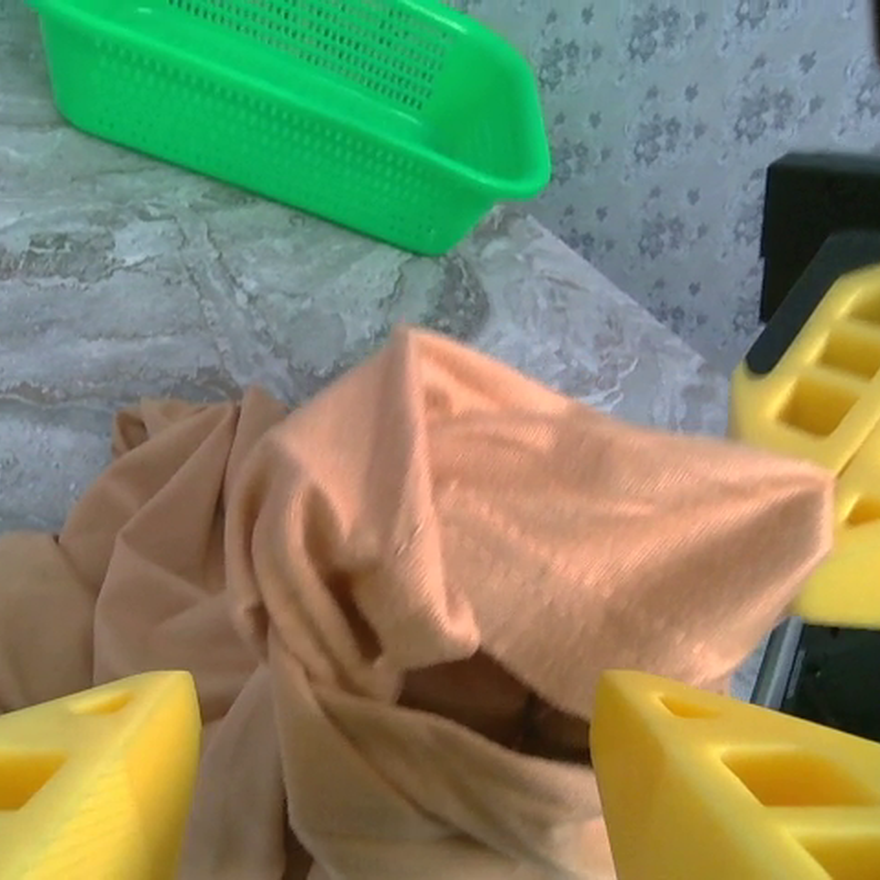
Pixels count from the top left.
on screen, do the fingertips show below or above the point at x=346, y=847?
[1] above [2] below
1
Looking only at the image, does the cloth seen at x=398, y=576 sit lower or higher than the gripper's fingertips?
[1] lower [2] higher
2
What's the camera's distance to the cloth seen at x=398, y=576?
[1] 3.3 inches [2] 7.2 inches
1
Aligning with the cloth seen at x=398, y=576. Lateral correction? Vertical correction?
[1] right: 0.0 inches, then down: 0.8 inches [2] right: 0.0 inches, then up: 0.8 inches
2
